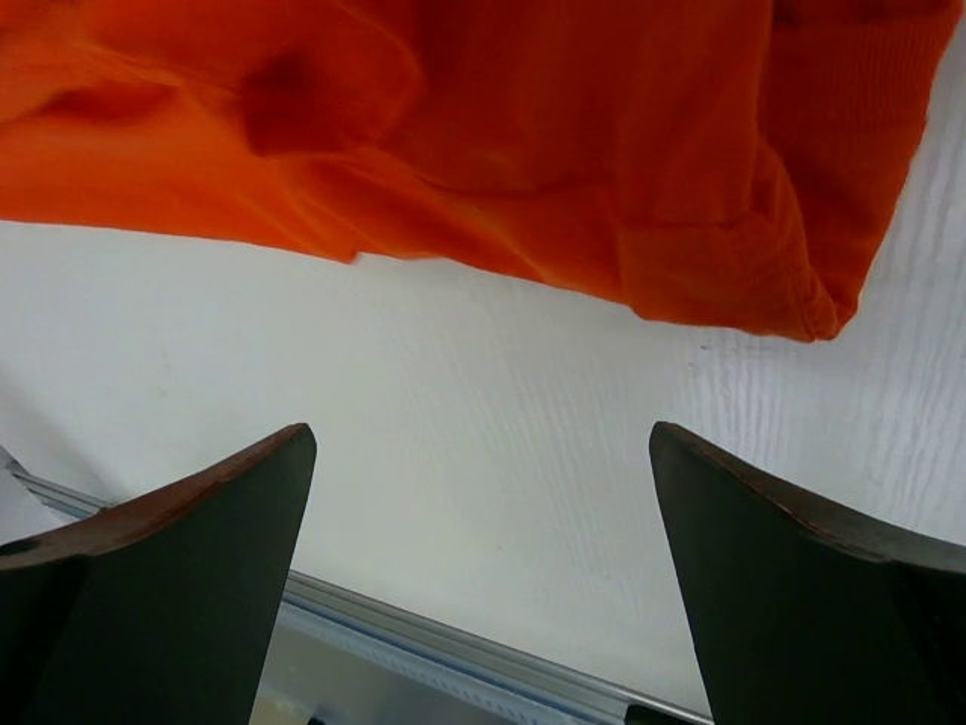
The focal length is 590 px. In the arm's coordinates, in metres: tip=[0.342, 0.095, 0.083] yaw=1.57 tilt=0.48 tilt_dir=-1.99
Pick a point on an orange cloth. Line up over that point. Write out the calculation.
Orange cloth: at (692, 162)
Spot straight below the gripper: (569, 305)
Offset right in the image ~ 0.034 m
Offset up in the image ~ 0.070 m
Image right, in the arm's axes = (cos(yaw), sin(yaw)) = (cos(1.57), sin(1.57)) = (0.001, 1.000)
Image up, in the arm's axes = (-sin(yaw), cos(yaw)) = (-1.000, 0.001)
Move = offset right * image right + offset up * image up = 0.034 * (0.001, 1.000) + 0.070 * (-1.000, 0.001) = (-0.070, 0.034) m
Goal = tip + move = (0.342, 0.095) + (-0.070, 0.034) = (0.272, 0.129) m
Length of the move = sqrt((-0.070)**2 + 0.034**2) = 0.078 m
Lined up before the move (within 0.02 m)? 0.078 >= 0.02, so no
